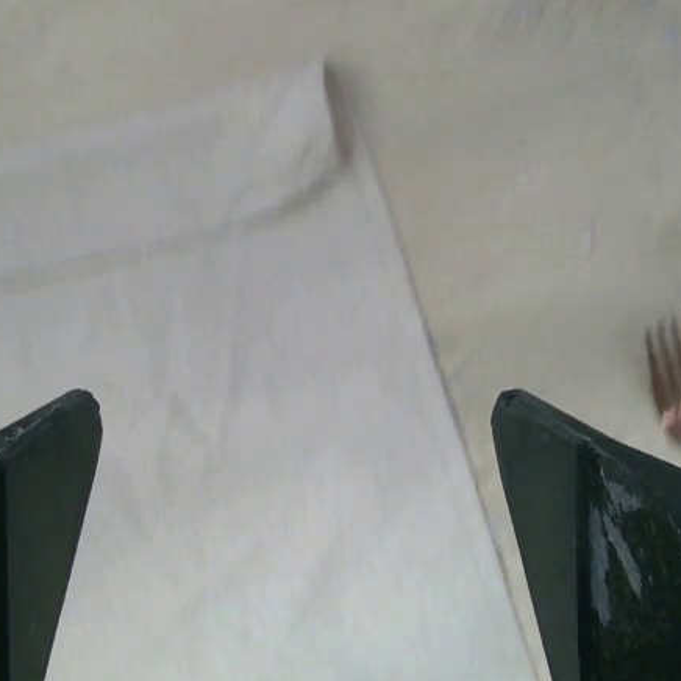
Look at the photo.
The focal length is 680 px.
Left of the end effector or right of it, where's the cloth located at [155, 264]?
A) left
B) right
A
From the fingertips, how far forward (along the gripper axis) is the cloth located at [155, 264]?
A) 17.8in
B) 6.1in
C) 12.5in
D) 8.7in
B
